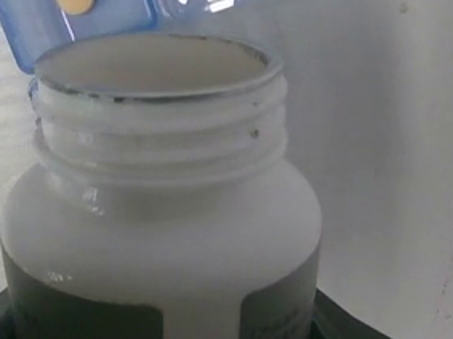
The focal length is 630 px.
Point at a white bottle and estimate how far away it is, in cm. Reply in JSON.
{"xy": [160, 231], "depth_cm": 8.1}
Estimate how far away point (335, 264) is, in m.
0.190
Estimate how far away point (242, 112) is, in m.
0.080
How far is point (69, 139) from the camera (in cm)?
8.3
